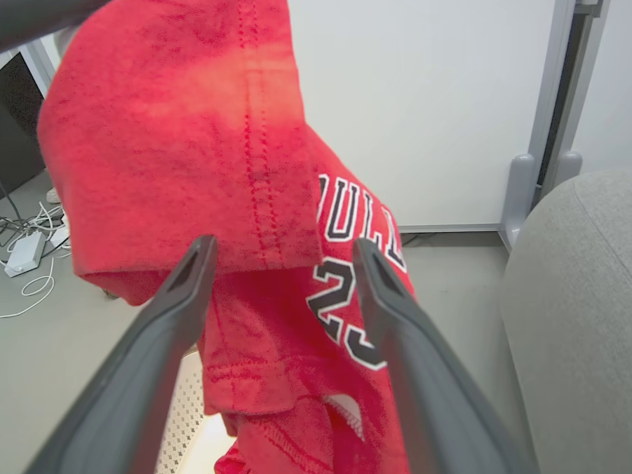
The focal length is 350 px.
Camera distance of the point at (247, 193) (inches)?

It's roughly 3.9in from the lens.

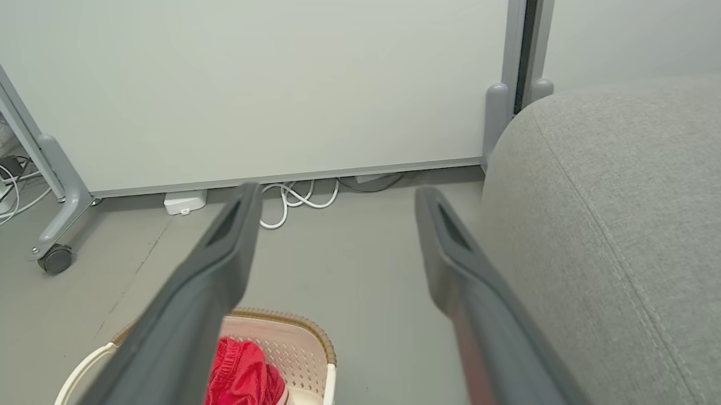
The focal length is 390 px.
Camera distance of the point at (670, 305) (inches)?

It's roughly 9.3in from the lens.

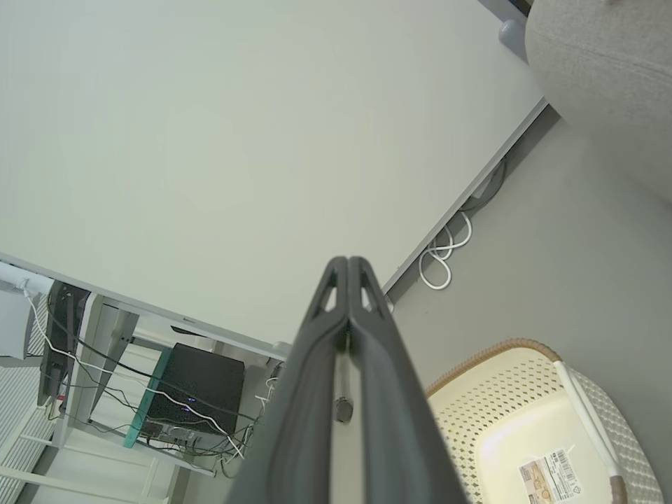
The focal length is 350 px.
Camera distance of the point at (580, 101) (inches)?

It's roughly 11.8in from the lens.

